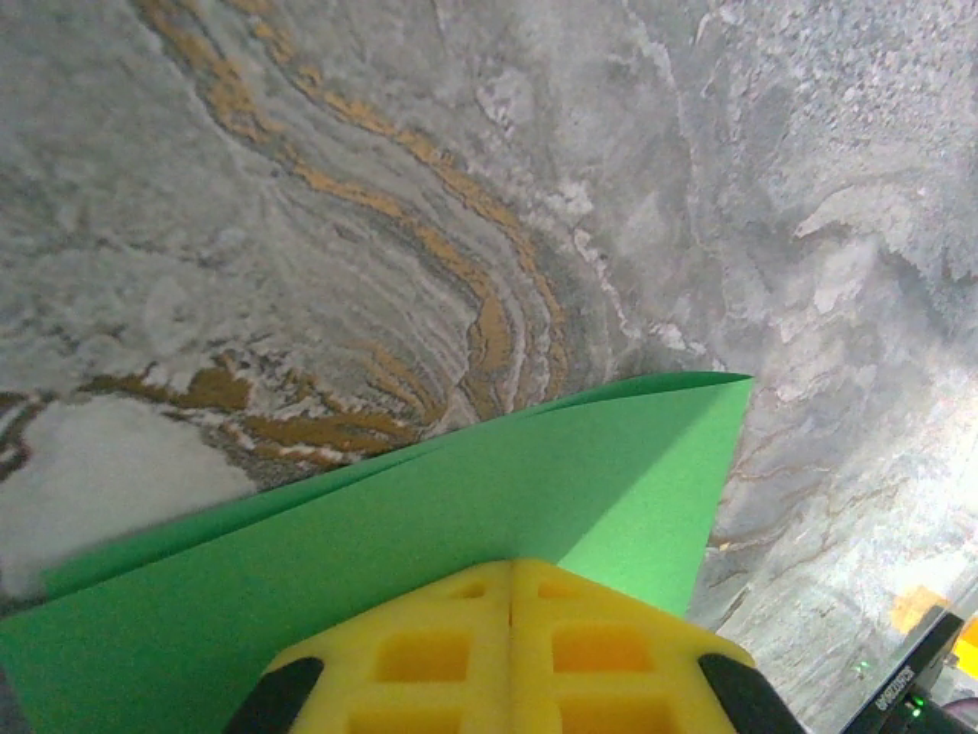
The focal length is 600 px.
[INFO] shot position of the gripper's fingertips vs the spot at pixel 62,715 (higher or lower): higher
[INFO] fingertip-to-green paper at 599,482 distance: 23 millimeters
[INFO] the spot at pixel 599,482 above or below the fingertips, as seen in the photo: above
